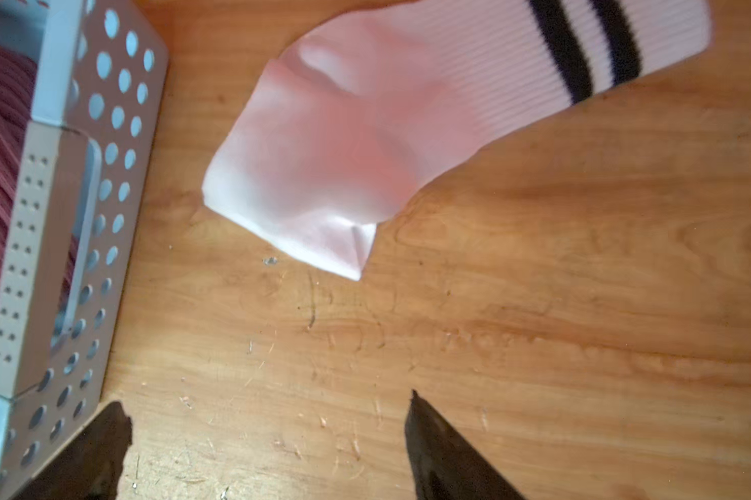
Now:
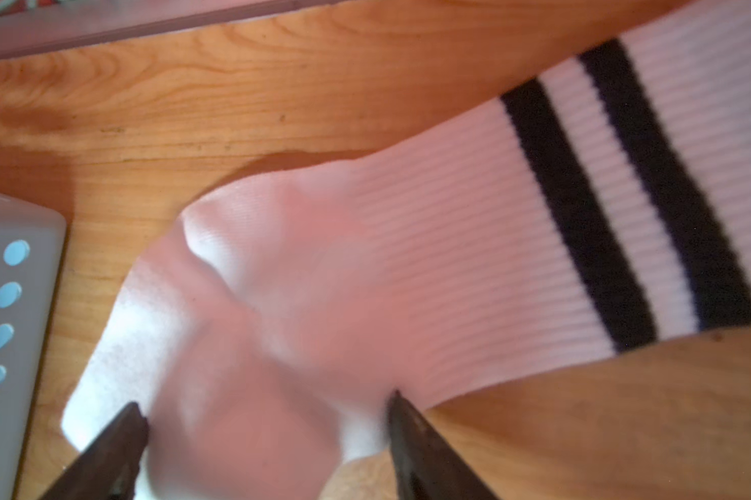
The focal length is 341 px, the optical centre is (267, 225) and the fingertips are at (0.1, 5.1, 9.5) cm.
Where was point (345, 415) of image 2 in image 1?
[423, 157]
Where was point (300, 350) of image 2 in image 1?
[392, 121]
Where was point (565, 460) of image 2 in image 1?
[524, 177]
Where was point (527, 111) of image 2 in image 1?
out of view
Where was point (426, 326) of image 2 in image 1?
[463, 100]
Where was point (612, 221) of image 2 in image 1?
[571, 24]
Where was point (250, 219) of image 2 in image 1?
[350, 41]
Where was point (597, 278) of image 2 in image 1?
[563, 59]
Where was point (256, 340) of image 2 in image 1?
[363, 117]
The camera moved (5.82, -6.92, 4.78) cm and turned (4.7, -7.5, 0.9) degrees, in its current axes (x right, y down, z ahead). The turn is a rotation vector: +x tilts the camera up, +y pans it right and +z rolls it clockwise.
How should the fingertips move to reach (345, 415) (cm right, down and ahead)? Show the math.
In image 1: (423, 157)
Lens distortion: small, but non-square pixels can throw off triangulation
Estimated depth ≈ 9.1 cm
Right of the camera ≈ 2.1 cm
Down from the camera ≈ 4.7 cm
From the fingertips = (right, down, depth) - fingertips = (2.1, 4.7, 9.1) - (0.1, 5.1, 9.5) = (2.0, -0.4, -0.4) cm
If I closed now, would that point be between the fingertips? maybe
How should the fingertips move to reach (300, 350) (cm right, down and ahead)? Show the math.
In image 1: (392, 121)
Lens distortion: small, but non-square pixels can throw off triangulation
Estimated depth ≈ 9.5 cm
Right of the camera ≈ 0.9 cm
Down from the camera ≈ 3.2 cm
From the fingertips = (right, down, depth) - fingertips = (0.9, 3.2, 9.5) - (0.1, 5.1, 9.5) = (0.8, -1.9, 0.0) cm
If I closed now, would that point be between the fingertips? maybe
